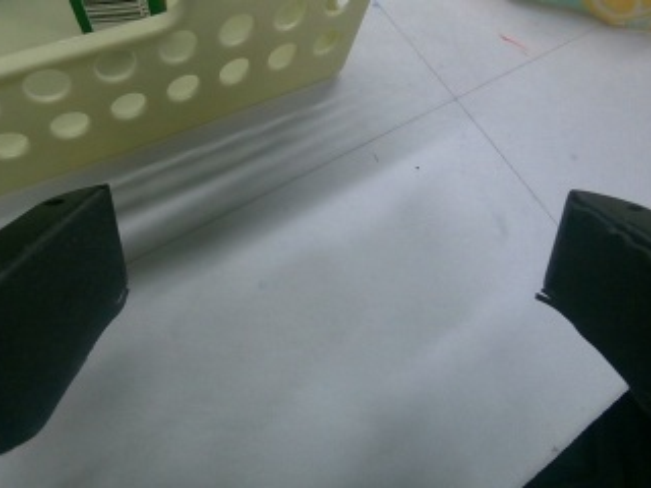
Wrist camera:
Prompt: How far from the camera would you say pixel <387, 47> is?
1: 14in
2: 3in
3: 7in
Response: 3: 7in

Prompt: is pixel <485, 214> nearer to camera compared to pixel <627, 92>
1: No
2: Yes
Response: 2: Yes

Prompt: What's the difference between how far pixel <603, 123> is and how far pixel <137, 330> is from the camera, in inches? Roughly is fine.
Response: 2in

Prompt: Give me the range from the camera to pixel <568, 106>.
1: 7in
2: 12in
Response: 1: 7in

